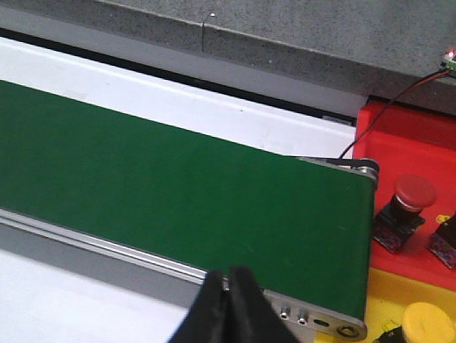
[request] distance left right from fingers to the yellow button seen at 430,331?
[reply] 139 mm right
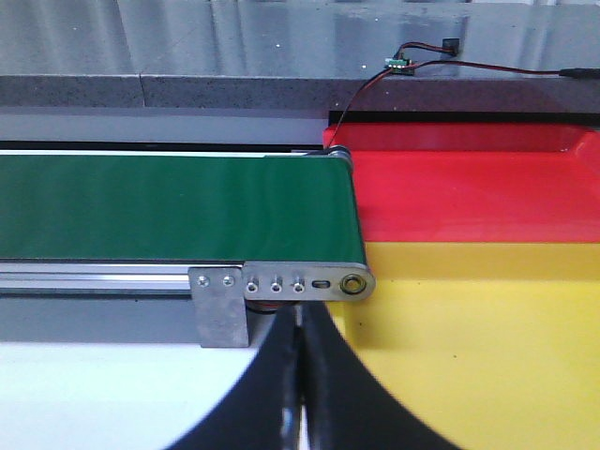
[request] distance left right from fingers to the red tray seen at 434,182?
[reply] 146 mm right
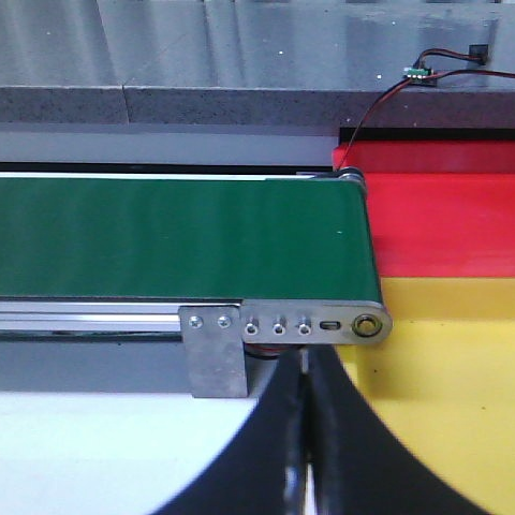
[request] distance left right from fingers to the red tray seen at 459,208?
[reply] 147 mm right
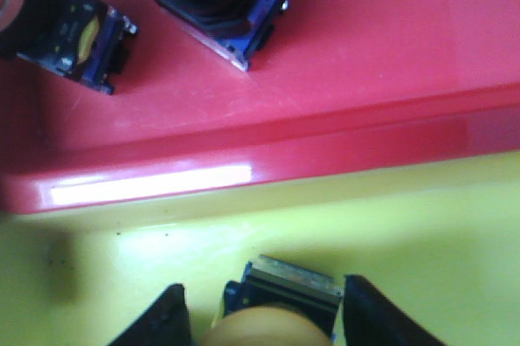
[request] distance left right from fingers to the red tray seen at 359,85?
[reply] 34 mm right
